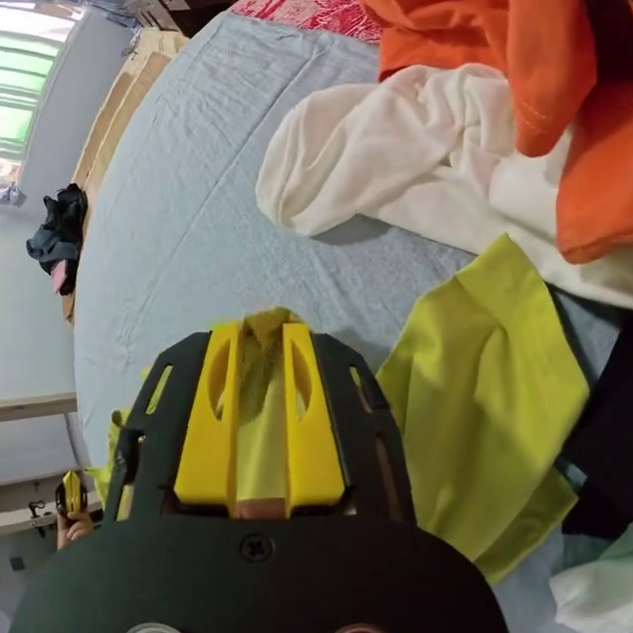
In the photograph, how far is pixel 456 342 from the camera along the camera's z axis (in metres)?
0.138

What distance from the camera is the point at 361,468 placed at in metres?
0.065

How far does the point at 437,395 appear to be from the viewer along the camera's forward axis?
14.0cm

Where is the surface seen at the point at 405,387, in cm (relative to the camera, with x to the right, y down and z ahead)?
(5.5, 4.1, 16.2)

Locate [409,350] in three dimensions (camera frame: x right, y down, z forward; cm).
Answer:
(5.4, 1.9, 15.9)

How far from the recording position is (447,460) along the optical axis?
142 millimetres

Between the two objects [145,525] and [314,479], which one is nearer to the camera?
[145,525]

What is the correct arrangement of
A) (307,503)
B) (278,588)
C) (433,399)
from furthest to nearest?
(433,399) → (307,503) → (278,588)

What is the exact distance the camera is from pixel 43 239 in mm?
1283

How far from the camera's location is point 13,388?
50.74 inches

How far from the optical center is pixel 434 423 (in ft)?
0.469

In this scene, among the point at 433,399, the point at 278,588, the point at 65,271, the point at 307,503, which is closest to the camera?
the point at 278,588

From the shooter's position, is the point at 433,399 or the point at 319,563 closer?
the point at 319,563

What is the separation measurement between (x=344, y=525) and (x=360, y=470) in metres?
0.018

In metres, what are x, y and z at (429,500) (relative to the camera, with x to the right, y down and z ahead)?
(0.074, 0.108, 0.143)

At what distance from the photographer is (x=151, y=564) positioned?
0.032 meters

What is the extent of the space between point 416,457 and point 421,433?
0.016 meters

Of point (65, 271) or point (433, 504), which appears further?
point (65, 271)

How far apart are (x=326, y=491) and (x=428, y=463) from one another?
0.114 metres

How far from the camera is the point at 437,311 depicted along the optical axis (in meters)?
0.142

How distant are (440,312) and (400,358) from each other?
39mm

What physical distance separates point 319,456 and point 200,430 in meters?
0.033

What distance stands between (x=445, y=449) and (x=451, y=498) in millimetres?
33
